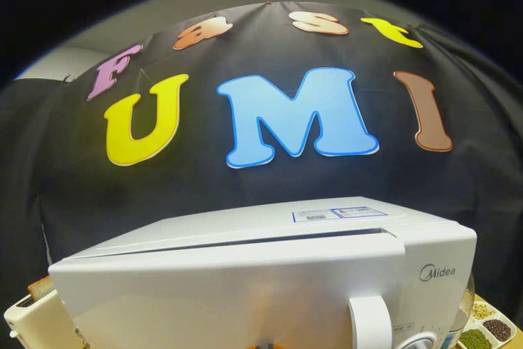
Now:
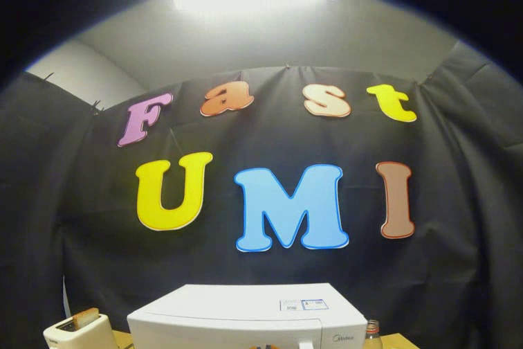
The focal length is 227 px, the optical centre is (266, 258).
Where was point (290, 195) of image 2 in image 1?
[292, 97]
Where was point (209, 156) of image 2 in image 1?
[184, 77]
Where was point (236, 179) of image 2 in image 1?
[220, 90]
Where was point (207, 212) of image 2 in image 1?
[186, 132]
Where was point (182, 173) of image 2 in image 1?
[153, 100]
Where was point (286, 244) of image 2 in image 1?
[295, 151]
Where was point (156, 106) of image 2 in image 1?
[126, 57]
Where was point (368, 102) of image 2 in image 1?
[366, 28]
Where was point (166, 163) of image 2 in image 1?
[136, 97]
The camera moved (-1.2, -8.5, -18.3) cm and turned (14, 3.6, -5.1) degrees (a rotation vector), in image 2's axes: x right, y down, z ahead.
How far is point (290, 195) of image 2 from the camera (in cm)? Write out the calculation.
In image 1: (292, 97)
Lens distortion: too large to triangulate
Depth by eye ~ 67.1 cm
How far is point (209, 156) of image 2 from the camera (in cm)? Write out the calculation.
In image 1: (184, 77)
Lens distortion: too large to triangulate
Depth by eye ~ 70.0 cm
